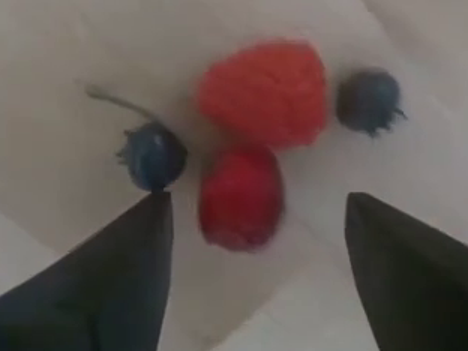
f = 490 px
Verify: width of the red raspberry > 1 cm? yes
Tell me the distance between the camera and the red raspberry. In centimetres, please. 9.8 cm
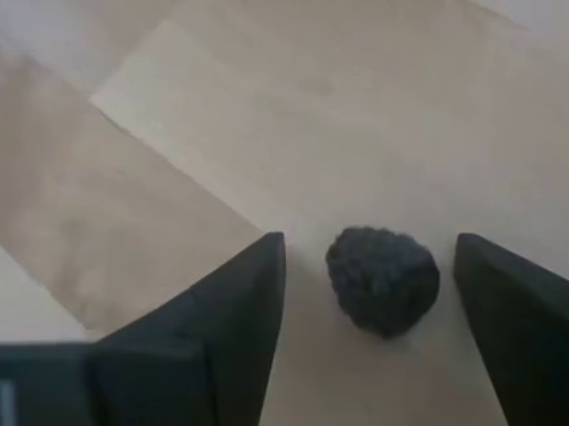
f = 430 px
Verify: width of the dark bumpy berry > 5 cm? no
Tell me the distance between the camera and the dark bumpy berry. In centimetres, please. 10.0 cm
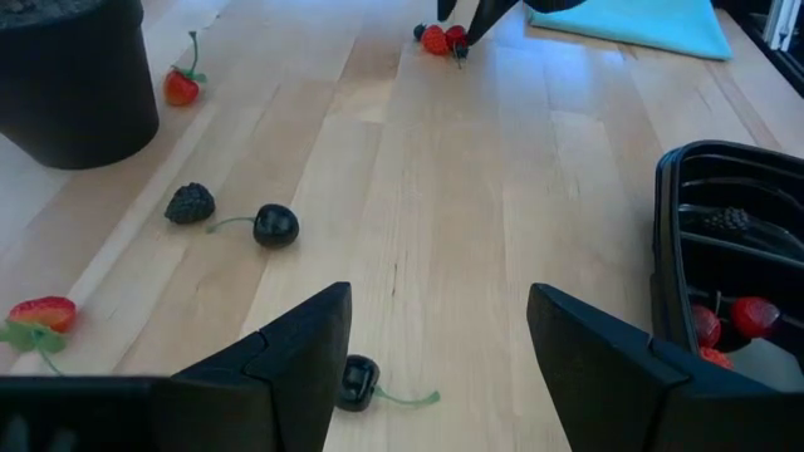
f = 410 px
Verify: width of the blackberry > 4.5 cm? no
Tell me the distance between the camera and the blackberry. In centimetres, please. 23.3 cm
